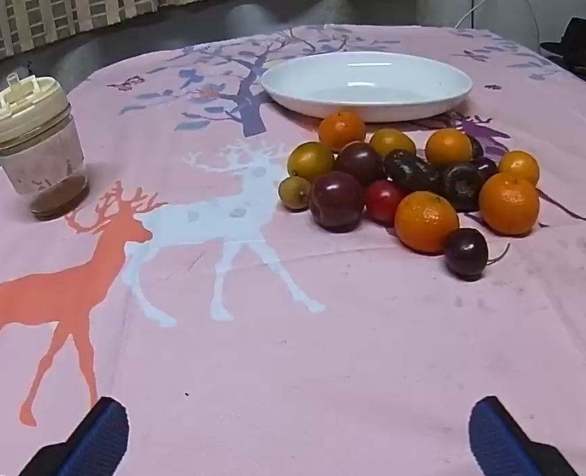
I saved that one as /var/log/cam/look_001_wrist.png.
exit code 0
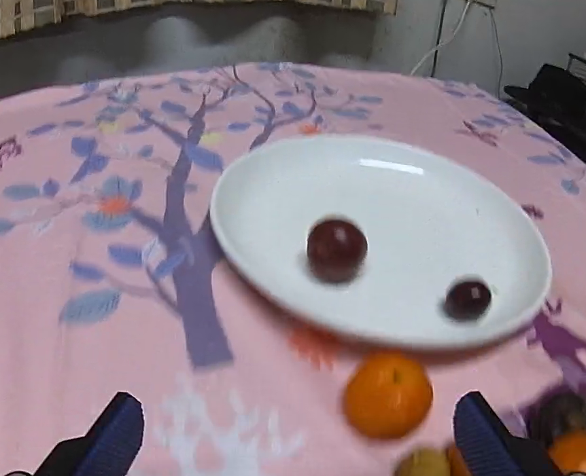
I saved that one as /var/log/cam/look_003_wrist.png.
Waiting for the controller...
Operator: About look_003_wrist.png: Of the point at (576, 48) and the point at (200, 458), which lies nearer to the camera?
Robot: the point at (200, 458)
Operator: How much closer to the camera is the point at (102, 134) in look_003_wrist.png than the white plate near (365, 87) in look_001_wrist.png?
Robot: 11.1cm
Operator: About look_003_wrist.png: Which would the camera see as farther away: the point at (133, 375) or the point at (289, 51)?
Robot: the point at (289, 51)
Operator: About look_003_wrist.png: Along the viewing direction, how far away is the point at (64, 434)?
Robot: 16.9cm
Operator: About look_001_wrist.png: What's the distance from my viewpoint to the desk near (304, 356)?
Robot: 20.8cm
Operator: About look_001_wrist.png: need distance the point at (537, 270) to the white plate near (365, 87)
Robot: 36.4cm
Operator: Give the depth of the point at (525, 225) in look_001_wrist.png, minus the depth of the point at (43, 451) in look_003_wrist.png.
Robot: 10.2cm
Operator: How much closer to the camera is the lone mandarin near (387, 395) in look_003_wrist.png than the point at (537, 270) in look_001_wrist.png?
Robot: 5.8cm
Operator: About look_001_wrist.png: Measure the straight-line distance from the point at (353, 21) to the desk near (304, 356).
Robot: 128.1cm
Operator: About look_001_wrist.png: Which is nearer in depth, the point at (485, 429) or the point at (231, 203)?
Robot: the point at (485, 429)
